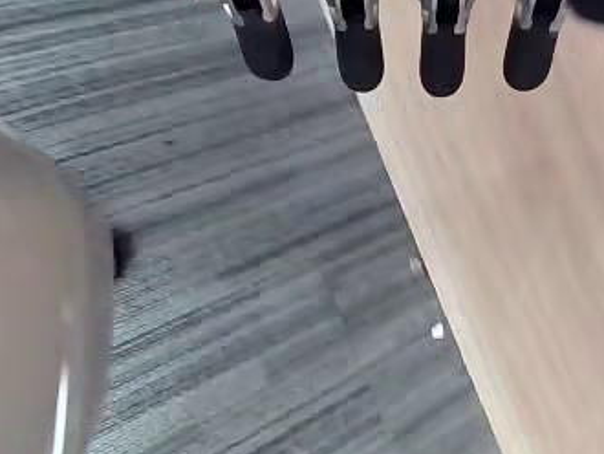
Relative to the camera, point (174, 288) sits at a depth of 57.5 centimeters.
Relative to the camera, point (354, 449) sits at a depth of 60.7 centimeters.
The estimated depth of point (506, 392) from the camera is 57.9 centimeters.
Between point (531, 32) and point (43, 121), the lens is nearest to point (531, 32).
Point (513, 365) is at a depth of 58.1 centimeters.
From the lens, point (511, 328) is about 58.2 centimeters away.
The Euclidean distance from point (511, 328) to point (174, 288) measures 34.9 centimeters.
